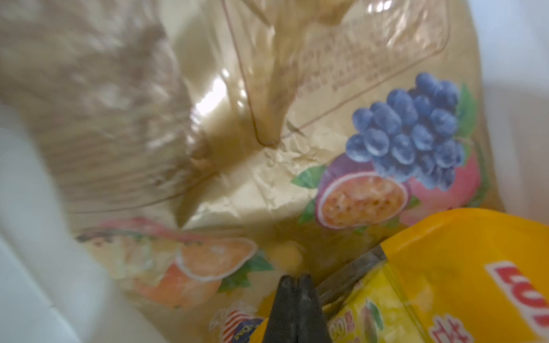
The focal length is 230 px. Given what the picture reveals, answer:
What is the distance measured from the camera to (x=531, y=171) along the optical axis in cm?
9.6

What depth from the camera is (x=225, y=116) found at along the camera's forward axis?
2.51 inches

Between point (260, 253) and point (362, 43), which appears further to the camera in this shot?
point (260, 253)

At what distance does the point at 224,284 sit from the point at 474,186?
0.114 meters

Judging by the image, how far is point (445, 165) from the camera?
8.2 centimetres

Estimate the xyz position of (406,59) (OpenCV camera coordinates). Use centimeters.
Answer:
(4.5, -3.6, 7.4)

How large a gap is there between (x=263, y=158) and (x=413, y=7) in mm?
66

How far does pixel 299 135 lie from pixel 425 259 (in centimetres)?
6.2

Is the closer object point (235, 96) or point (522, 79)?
point (235, 96)

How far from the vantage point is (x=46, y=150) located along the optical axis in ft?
0.239

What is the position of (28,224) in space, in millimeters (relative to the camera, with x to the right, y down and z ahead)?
(-100, 20, 106)

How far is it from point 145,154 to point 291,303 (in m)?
0.062

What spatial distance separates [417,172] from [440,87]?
1.16 inches

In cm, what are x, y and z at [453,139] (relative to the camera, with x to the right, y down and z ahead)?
(6.7, -1.1, 8.1)

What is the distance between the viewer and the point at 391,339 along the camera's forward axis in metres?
0.077

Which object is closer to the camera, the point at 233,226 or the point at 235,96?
the point at 235,96

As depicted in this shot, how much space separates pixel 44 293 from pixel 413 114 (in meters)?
0.161

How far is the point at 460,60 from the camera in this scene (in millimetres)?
78

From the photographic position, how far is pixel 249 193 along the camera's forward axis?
77 millimetres

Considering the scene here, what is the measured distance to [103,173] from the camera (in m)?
0.072

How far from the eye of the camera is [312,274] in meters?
0.102
